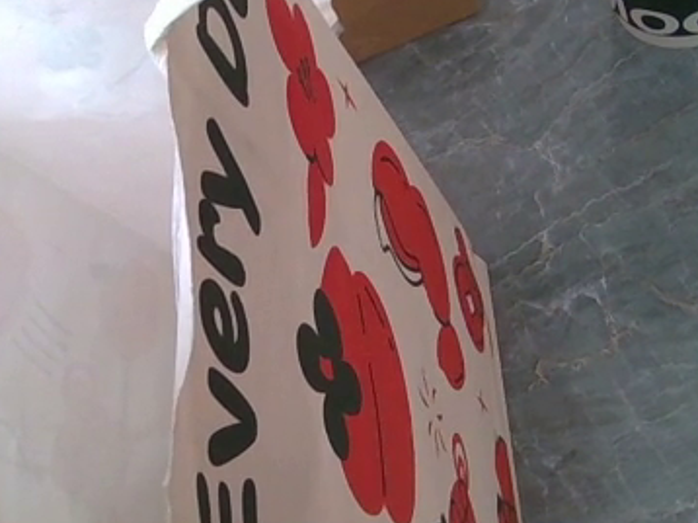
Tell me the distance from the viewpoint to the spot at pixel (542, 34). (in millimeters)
378 mm.
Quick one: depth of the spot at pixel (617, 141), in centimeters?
34.7 cm.
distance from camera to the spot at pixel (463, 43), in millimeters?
393 mm.
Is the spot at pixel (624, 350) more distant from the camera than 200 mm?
Yes.
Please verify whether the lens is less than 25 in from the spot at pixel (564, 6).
Yes.
